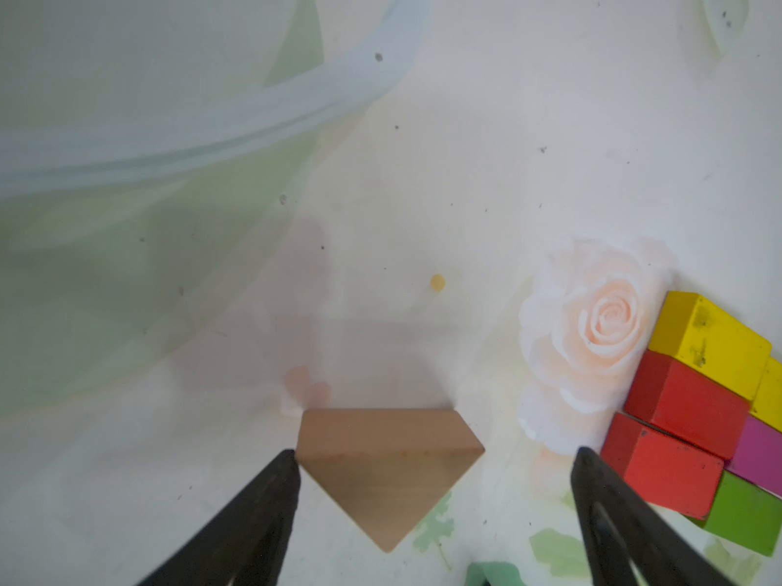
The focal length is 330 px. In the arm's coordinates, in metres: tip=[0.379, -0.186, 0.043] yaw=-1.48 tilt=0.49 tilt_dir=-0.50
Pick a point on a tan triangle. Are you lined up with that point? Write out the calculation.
Tan triangle: pixel (387, 471)
Spot straight below the gripper: (434, 457)
Offset right in the picture ≈ -0.015 m
Offset up in the picture ≈ -0.002 m
Picture right, in the arm's axes = (cos(yaw), sin(yaw)) = (cos(-1.48), sin(-1.48)) = (0.091, -0.996)
Picture up, in the arm's axes = (-sin(yaw), cos(yaw)) = (0.996, 0.091)
Move = offset right × picture right + offset up × picture up = -0.015 × (0.091, -0.996) + (-0.002) × (0.996, 0.091) = (-0.003, 0.015) m
New position = tip + move = (0.379, -0.186) + (-0.003, 0.015) = (0.376, -0.171) m
Length of the move = √((-0.003)² + 0.015²) = 0.015 m
Lined up (within 0.02 m)? 0.015 < 0.02, so yes
